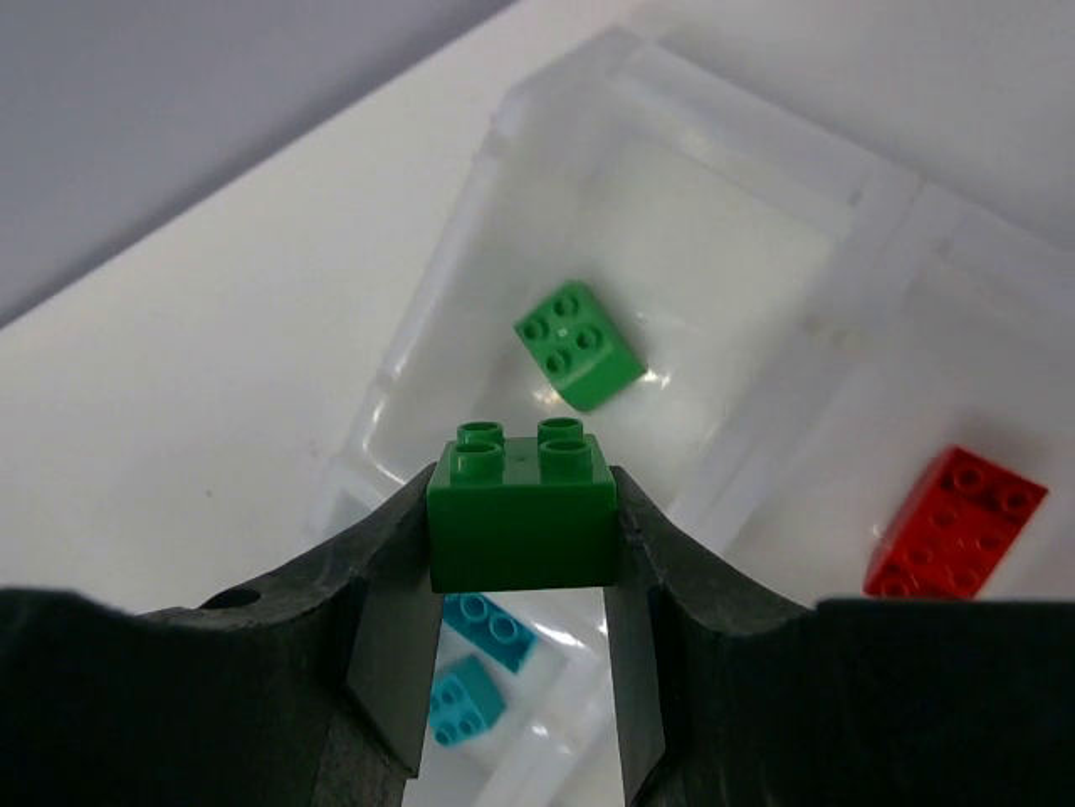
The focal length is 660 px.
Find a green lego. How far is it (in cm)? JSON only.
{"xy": [518, 505], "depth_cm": 12.0}
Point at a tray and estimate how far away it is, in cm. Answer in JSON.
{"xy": [874, 210], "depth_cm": 19.6}
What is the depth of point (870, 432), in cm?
25.0
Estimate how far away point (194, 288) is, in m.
0.352
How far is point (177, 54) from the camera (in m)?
0.238
